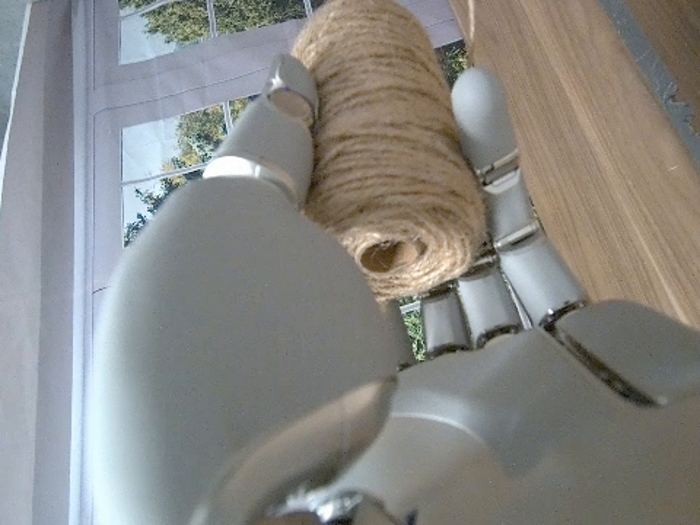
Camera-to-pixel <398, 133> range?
Around 9.4 cm.
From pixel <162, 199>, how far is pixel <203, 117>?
Straight line: 16.6 cm.
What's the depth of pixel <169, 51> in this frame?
Somewhere near 72.5 cm.
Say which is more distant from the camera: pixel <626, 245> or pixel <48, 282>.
The farther one is pixel <48, 282>.
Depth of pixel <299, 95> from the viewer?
Somewhere near 9.8 cm.
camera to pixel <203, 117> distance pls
I'd say 66.1 cm.
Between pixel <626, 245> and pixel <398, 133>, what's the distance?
Best guess: 40.0 cm.
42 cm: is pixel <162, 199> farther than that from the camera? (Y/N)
Y
